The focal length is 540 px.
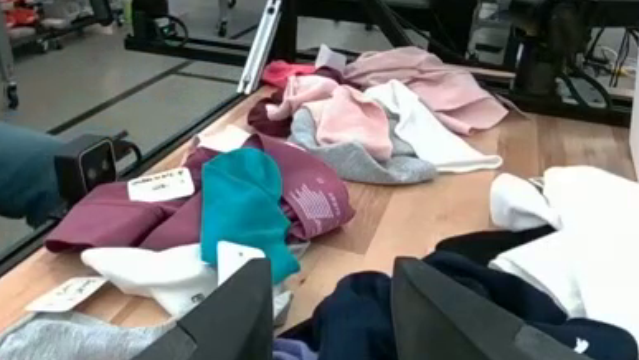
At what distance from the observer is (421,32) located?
1099mm

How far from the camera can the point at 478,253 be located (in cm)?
39.8

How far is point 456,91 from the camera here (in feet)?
2.222

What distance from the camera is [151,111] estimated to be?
2.842 metres

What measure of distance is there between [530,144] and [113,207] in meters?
0.473

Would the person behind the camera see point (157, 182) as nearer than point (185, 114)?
Yes

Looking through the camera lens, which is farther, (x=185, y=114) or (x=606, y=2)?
(x=185, y=114)

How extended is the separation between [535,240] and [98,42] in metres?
4.242

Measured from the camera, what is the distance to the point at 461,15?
1078mm

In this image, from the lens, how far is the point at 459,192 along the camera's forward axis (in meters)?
0.519

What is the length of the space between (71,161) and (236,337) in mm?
398

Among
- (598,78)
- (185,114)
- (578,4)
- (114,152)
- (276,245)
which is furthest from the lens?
(185,114)

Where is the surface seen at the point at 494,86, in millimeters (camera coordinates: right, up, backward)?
(245, 131, -778)

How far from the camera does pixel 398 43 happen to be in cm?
75.2

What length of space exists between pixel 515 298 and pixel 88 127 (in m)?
2.621

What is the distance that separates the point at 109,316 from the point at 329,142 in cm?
27.7

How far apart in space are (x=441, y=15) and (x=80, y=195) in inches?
33.86

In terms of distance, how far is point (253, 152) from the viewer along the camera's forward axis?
43.9 centimetres

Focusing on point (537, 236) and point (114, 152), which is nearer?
point (537, 236)

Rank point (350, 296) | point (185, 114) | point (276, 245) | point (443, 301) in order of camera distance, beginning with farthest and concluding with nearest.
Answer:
point (185, 114), point (276, 245), point (350, 296), point (443, 301)

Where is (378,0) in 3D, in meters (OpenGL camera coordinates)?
(0.079, 0.242, -0.737)

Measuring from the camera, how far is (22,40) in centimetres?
340.6

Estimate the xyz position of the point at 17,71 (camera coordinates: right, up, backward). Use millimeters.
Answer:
(-1935, 693, -3275)
